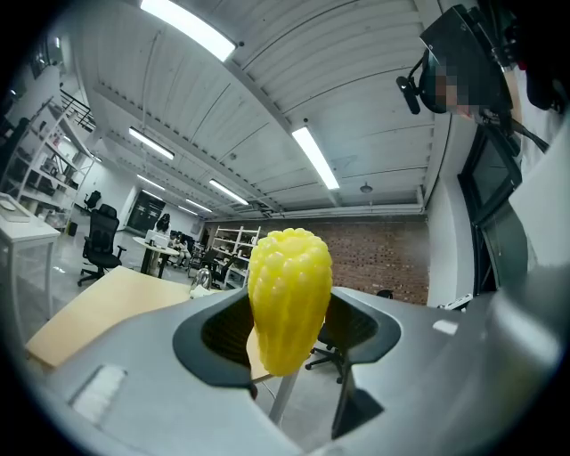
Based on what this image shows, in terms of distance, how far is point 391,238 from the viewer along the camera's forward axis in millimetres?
2333

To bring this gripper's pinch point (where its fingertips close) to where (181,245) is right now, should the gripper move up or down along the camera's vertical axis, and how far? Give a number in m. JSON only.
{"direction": "down", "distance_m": 0.548}

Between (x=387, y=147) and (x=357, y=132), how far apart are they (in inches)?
19.56

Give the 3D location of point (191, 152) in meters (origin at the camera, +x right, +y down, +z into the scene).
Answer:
(-1.920, -1.456, 2.134)

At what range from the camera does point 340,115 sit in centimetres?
126.4

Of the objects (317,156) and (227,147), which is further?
(227,147)

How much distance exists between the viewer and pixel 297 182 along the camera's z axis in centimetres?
280.3

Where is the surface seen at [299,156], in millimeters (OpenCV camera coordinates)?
(194, -1167, 2095)

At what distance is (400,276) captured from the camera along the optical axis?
6.543ft

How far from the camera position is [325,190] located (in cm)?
252.4

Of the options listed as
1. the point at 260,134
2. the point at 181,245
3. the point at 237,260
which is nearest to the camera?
the point at 260,134

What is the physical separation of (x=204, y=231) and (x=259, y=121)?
4771mm

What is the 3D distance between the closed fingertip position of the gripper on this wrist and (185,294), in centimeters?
104.9

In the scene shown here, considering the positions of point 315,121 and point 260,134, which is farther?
point 260,134

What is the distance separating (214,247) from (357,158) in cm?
535.5

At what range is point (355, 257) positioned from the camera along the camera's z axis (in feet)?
8.554

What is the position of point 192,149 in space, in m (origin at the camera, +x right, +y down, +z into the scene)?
(-1.904, -1.542, 2.149)

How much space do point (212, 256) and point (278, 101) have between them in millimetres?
3813

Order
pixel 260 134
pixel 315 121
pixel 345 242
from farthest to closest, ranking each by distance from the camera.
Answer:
1. pixel 345 242
2. pixel 260 134
3. pixel 315 121

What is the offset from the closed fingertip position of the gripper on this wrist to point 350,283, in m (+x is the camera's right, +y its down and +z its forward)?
(1.258, 1.119, 2.361)

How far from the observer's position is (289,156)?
2142 millimetres

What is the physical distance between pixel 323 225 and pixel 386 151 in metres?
2.138

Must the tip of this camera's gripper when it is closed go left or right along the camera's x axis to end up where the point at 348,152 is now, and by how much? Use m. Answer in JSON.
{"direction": "right", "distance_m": 0.894}

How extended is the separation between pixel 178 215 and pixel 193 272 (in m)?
2.644

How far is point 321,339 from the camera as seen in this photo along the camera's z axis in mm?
1147

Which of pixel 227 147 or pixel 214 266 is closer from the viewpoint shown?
pixel 227 147

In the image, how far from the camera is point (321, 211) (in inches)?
118.42
